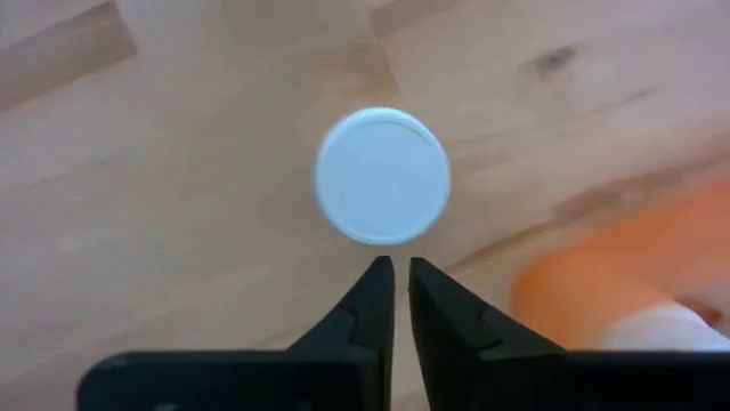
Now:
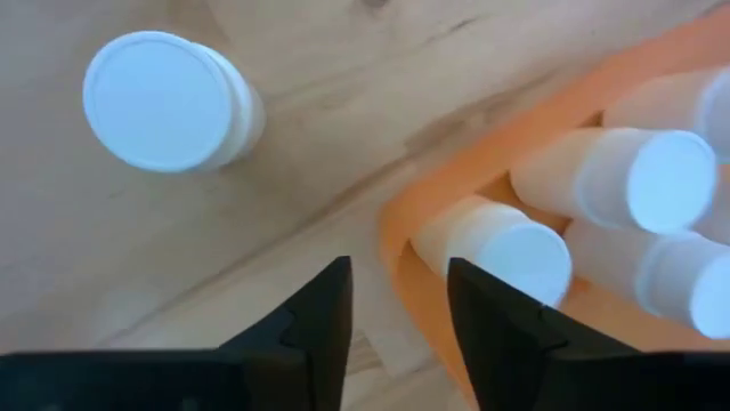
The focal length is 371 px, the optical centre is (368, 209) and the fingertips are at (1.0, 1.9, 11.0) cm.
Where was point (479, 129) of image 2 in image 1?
[635, 204]
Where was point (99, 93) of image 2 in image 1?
[332, 165]
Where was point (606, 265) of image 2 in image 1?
out of view
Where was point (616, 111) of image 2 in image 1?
out of view
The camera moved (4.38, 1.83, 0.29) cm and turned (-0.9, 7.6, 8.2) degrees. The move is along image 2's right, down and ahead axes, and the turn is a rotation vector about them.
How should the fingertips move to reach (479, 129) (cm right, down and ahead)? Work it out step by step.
Same point in image 1: (635, 204)
Lens distortion: small
Without the rotation = (635, 204) rotated by (0.9, -7.6, -8.2) degrees = (563, 167)
Disparity in x = 563 - 479 = 84 px
Pixels from centre = 563 - 368 = 195 px
Depth = (focal length × move right - pixels from centre × move ahead) / disparity = (371 × 4.38 - 195 × 0.29) / 84 = (1624.98 - 56.55) / 84 = 1568.43 / 84 = 18.7 cm
Right of the camera = (x - centre x) × depth / focal length = (479 - 368) × 18.7 / 371 = 5.6 cm
Down from the camera = (y - centre y) × depth / focal length = (129 - 209) × 18.7 / 371 = -4.0 cm
Offset = (right, down, depth) - fingertips = (5.6, -4.0, 18.7) - (1.0, 1.9, 11.0) = (4.6, -5.9, 7.7) cm
If I closed now, would that point be between the fingertips? no
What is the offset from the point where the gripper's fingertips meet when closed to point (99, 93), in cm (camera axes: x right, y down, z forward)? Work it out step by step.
Same point in image 1: (332, 165)
Lens distortion: small
Without the rotation = (332, 165) rotated by (0.9, -7.6, -8.2) degrees = (275, 167)
Disparity in x = 275 - 99 = 176 px
Pixels from centre = 275 - 368 = -93 px
Depth = (focal length × move right - pixels from centre × move ahead) / disparity = (371 × 4.38 - (-93) × 0.29) / 176 = (1624.98 - (-26.97)) / 176 = 1651.95 / 176 = 9.4 cm
Right of the camera = (x - centre x) × depth / focal length = (99 - 368) × 9.4 / 371 = -6.8 cm
Down from the camera = (y - centre y) × depth / focal length = (93 - 209) × 9.4 / 371 = -2.9 cm
Offset = (right, down, depth) - fingertips = (-6.8, -2.9, 9.4) - (1.0, 1.9, 11.0) = (-7.8, -4.8, -1.6) cm
If I closed now, would that point be between the fingertips? no
